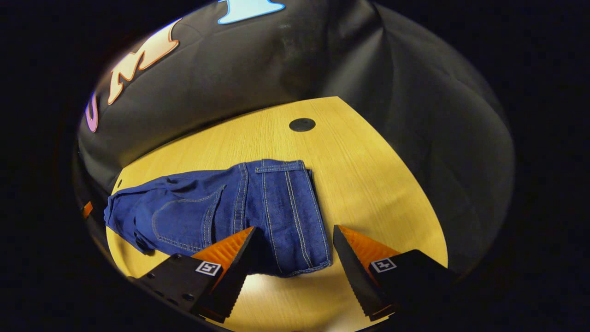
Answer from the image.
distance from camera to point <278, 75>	29.4 cm
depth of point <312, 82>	32.9 cm
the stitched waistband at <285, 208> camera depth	16.5 cm
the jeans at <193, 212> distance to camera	16.7 cm
